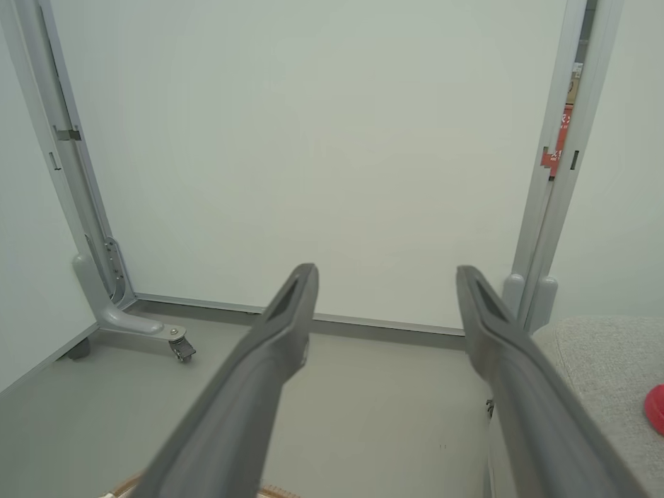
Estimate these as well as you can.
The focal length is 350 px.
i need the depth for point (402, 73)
approximately 597 millimetres
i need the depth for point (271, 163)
approximately 730 millimetres
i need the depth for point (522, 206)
approximately 635 millimetres
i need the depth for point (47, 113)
approximately 726 millimetres
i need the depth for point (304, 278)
approximately 103 millimetres
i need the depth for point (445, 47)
approximately 563 millimetres
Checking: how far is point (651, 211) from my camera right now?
approximately 568 millimetres
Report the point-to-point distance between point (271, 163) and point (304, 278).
approximately 664 millimetres
